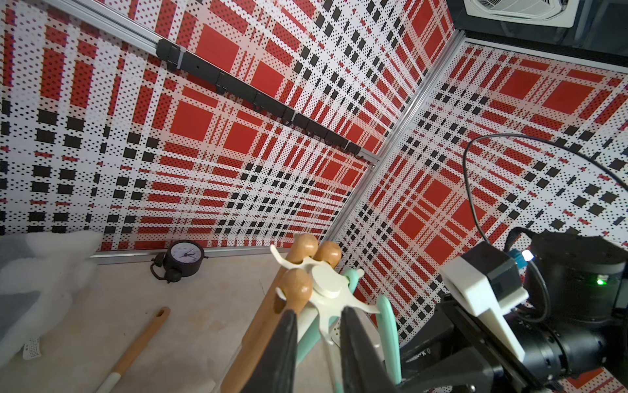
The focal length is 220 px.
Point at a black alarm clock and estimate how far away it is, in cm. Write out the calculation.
Position in the image: (182, 259)
Edge pixels: (168, 248), (188, 276)
Apparent size = sqrt((188 - 168)^2 + (276 - 248)^2) = 34 px
Real size ≈ 8.1 cm
Depth = focal length * real size / apparent size = 220 * 8.1 / 34 = 52.4 cm
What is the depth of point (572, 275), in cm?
19.0
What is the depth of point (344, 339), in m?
0.08
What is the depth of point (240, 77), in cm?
47.5
